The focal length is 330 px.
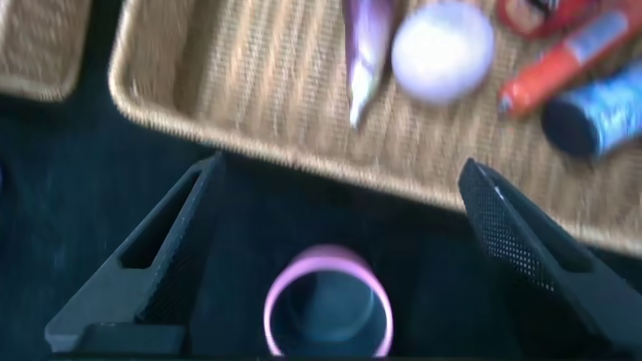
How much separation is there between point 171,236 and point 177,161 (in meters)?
0.212

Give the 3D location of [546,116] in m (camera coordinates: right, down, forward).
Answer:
(0.170, -0.050, 0.242)

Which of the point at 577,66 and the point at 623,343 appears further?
the point at 577,66

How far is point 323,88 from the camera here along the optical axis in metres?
0.265

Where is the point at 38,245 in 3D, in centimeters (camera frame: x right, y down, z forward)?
(-25.4, 5.6, 29.2)

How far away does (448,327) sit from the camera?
0.268 metres

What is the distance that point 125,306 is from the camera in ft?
0.222

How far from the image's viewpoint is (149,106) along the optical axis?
226 mm

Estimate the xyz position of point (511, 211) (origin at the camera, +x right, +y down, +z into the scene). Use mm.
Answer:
(56, 8, 94)

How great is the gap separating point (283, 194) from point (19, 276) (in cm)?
25.6

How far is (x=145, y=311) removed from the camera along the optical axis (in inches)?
2.67

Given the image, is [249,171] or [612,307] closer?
[612,307]

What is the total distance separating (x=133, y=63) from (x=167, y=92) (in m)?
0.043

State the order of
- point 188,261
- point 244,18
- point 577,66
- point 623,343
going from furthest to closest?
point 244,18
point 577,66
point 188,261
point 623,343

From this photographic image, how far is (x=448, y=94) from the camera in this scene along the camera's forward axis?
8.94 inches

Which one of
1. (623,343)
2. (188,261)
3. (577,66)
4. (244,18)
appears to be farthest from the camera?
(244,18)

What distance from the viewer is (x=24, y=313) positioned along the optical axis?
296mm

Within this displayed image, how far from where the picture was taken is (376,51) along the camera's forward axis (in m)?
0.232

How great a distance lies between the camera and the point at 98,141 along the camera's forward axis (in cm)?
28.4

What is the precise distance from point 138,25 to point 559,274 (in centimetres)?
25.6

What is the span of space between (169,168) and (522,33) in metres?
0.298

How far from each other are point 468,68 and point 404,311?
193 mm

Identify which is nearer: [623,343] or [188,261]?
[623,343]
